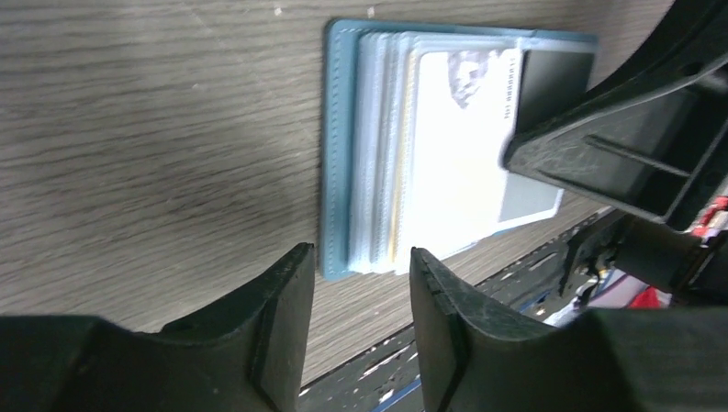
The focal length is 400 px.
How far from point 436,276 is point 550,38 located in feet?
0.47

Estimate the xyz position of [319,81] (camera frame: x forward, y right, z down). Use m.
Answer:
(0.135, -0.015, -0.042)

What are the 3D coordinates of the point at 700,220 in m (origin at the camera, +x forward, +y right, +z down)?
(0.174, 0.151, 0.007)

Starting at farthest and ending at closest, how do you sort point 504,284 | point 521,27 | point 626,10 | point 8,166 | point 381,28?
1. point 504,284
2. point 626,10
3. point 521,27
4. point 381,28
5. point 8,166

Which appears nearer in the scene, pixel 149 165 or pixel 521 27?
pixel 149 165

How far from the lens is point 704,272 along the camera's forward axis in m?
0.33

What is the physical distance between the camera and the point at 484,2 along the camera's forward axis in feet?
0.54

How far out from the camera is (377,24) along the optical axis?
0.451 feet

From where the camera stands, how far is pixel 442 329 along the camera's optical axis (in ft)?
0.28

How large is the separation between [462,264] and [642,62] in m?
0.14

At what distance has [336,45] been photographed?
132 millimetres

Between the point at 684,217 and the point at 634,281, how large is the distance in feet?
1.47

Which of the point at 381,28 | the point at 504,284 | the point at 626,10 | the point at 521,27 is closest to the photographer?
the point at 381,28

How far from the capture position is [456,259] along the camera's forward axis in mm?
241

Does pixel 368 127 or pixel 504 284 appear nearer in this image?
pixel 368 127

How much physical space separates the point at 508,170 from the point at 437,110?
52 millimetres

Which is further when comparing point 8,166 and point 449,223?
point 449,223

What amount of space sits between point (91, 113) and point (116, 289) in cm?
5.5

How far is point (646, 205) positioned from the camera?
0.603ft

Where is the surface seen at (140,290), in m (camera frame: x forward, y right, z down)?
(0.128, -0.073, 0.027)

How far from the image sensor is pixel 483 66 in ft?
0.51

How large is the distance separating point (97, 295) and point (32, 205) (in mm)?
34

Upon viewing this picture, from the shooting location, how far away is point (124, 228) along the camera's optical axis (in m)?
0.12
